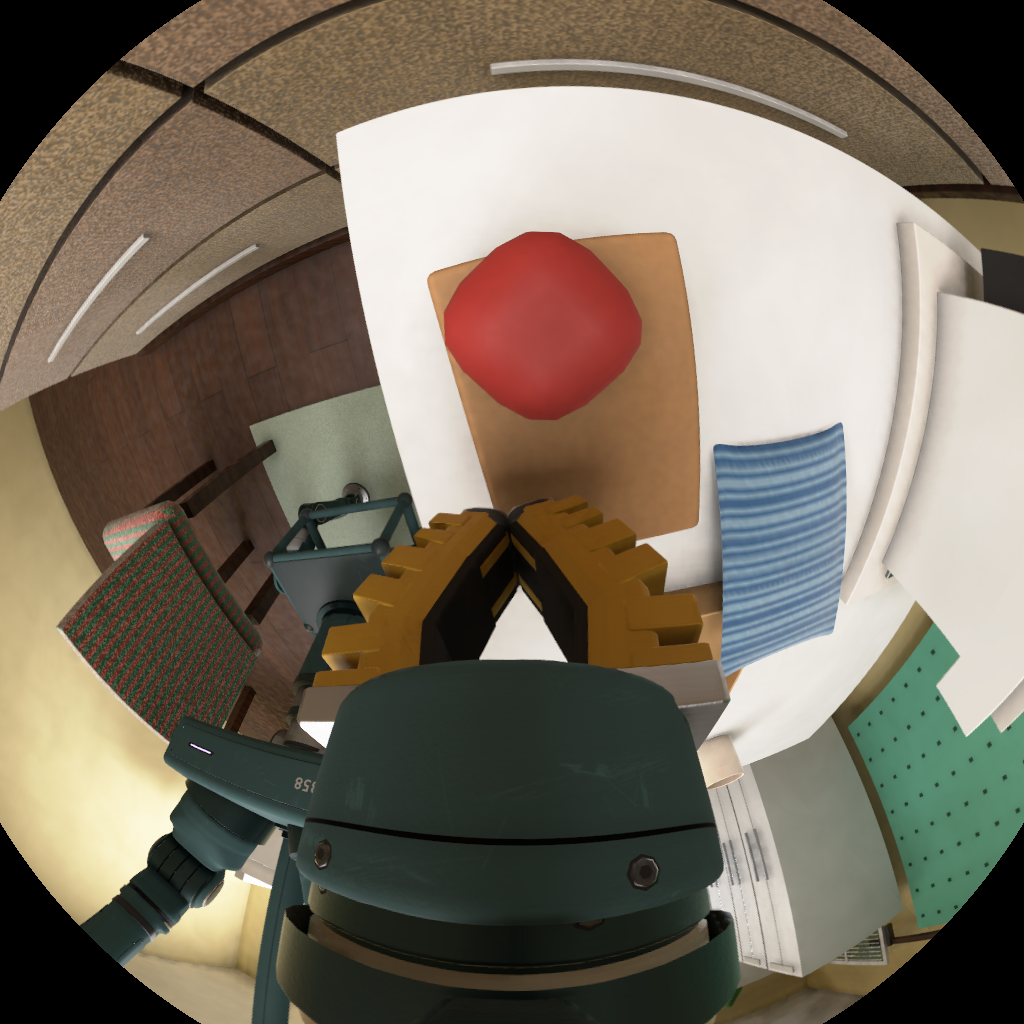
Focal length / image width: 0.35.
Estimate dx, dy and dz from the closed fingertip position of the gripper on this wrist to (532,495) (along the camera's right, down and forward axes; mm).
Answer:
(8, -23, 41)

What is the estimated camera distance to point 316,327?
821 mm

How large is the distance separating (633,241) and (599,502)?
113mm

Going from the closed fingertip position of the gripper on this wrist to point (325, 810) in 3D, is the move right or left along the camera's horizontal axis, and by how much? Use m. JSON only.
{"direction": "left", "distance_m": 0.024}

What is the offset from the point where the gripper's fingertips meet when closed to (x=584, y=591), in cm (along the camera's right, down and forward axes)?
(1.6, 0.2, -3.9)

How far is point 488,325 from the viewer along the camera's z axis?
0.248 feet

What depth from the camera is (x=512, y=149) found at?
0.456 ft

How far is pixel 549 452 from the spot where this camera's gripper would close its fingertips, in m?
0.053

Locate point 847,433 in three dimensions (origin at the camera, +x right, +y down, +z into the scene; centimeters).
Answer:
(30.8, -7.2, 22.4)

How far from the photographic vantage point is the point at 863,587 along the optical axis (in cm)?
29.2

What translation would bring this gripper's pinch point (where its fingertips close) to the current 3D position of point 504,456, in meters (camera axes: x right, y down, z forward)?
(-0.004, -0.039, 0.032)

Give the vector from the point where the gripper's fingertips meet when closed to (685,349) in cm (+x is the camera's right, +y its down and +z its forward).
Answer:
(6.9, -8.1, 0.7)

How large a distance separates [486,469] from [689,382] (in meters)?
0.094

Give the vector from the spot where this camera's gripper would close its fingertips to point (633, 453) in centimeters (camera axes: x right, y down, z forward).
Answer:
(5.2, -4.1, 3.1)

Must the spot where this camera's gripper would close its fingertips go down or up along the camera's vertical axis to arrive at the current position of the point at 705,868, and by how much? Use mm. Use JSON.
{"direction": "down", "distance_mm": 26}

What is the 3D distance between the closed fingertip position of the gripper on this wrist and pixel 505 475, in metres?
0.048

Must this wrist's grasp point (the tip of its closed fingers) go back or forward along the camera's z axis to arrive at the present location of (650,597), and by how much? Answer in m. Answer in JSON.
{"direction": "back", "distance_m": 0.047}

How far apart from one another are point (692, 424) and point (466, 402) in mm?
97

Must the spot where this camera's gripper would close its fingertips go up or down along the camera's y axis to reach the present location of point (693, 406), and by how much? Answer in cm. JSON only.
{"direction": "up", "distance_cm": 6.1}

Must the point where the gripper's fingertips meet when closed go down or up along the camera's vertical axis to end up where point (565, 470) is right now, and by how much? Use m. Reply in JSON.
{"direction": "up", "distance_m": 0.033}
